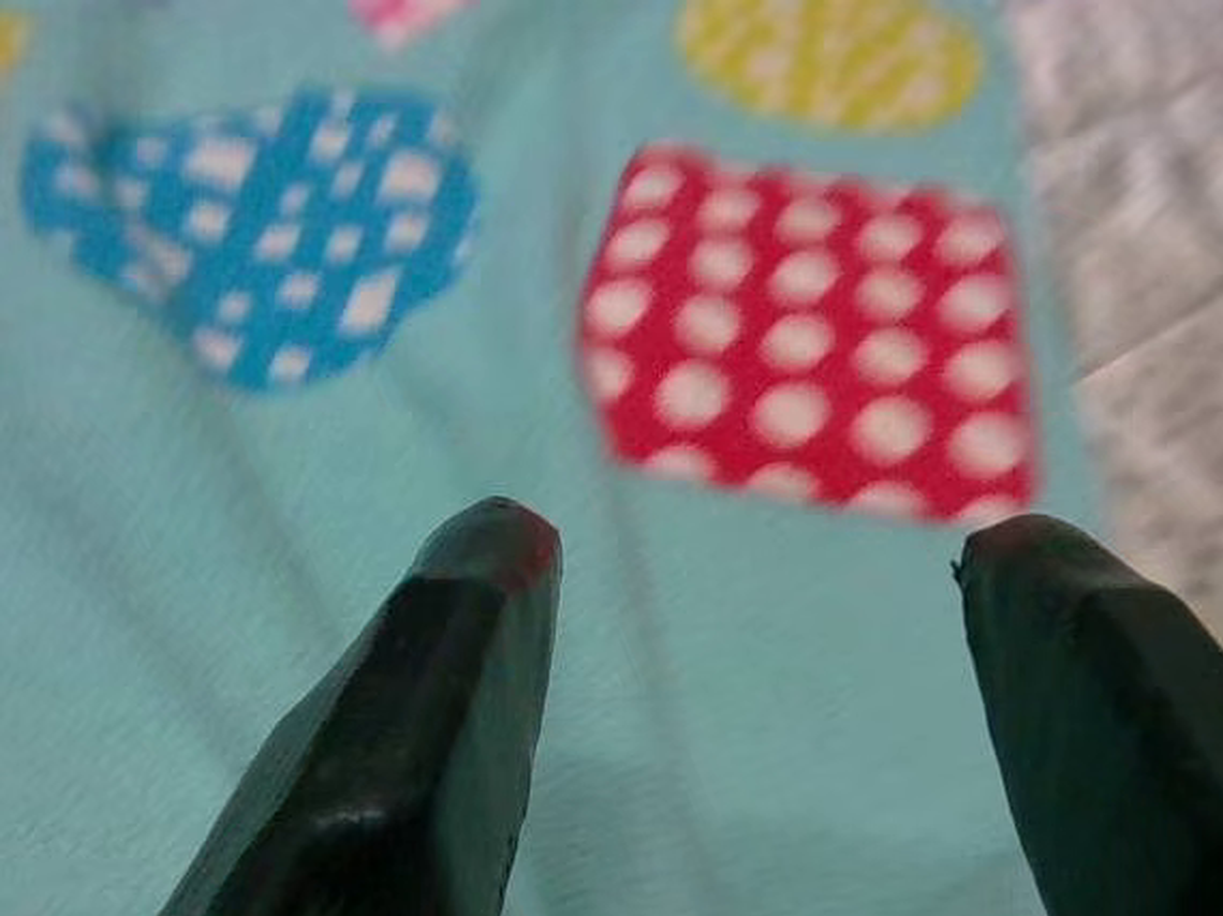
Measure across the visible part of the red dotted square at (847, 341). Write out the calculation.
Physical span ≈ 13.7 cm
Opposite edges: (583, 298), (1028, 371)
Apparent span = √((1028 - 583)² + (371 - 298)²) = 451 px
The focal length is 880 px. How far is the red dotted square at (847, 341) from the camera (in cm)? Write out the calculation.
Depth = focal length × physical span / apparent span = 880 × 13.7 / 451 = 26.7 cm
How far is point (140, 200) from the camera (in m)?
0.258
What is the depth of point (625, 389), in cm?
23.9
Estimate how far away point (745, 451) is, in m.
0.232
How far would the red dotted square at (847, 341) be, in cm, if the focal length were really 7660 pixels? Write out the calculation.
Depth = focal length × physical span / apparent span = 7660 × 13.7 / 451 = 232.7 cm
